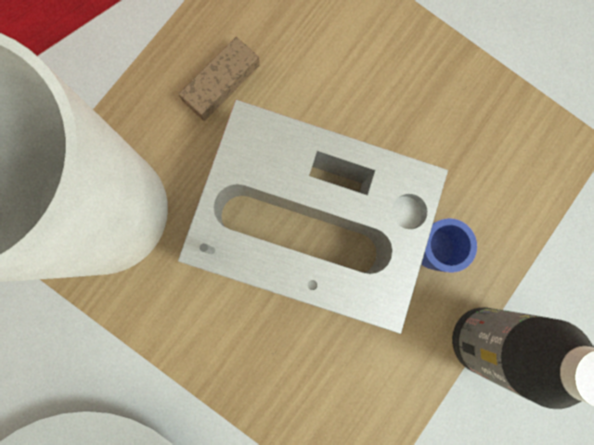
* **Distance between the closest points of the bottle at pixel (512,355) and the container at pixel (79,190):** 250mm
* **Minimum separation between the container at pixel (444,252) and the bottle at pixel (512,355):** 38mm
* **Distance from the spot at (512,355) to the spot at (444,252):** 114mm
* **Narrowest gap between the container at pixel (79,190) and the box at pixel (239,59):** 57mm
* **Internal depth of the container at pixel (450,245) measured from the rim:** 31mm
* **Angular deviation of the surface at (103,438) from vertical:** 61 degrees
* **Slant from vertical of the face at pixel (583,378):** 90 degrees
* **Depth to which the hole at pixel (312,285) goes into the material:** 5mm
